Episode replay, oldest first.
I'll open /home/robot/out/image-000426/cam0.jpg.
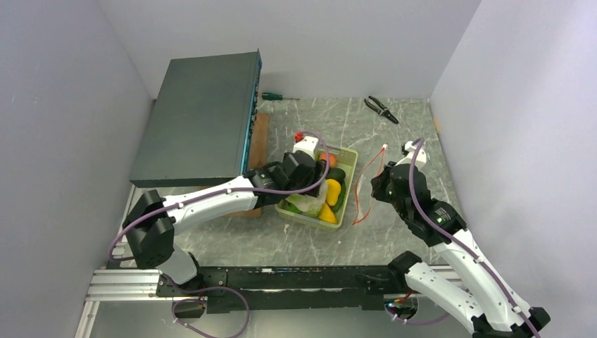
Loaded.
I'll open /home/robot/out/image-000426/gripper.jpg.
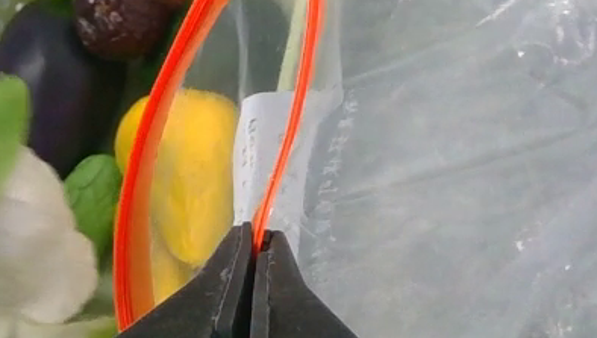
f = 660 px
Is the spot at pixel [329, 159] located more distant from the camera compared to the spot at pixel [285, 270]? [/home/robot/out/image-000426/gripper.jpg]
Yes
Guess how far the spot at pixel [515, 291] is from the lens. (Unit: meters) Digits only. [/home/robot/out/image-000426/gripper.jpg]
0.331
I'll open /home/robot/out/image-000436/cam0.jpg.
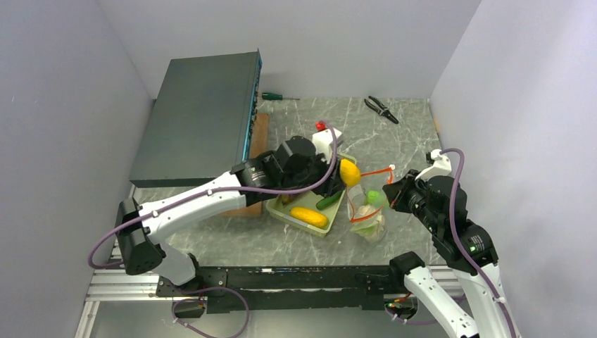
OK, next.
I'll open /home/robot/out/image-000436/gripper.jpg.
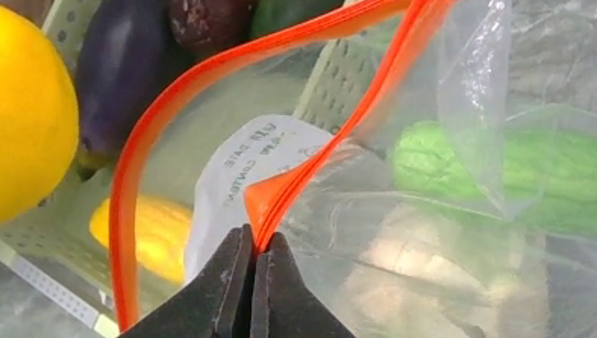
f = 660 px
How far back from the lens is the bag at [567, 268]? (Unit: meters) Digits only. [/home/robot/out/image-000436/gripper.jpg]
0.341
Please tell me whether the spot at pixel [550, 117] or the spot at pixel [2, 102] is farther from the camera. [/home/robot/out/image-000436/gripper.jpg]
spot at pixel [550, 117]
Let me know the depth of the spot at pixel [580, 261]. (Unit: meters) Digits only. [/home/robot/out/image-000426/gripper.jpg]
0.324
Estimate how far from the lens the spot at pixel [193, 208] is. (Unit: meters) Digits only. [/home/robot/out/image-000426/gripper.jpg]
0.319
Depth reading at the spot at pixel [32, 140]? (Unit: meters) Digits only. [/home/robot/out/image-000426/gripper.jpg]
0.356
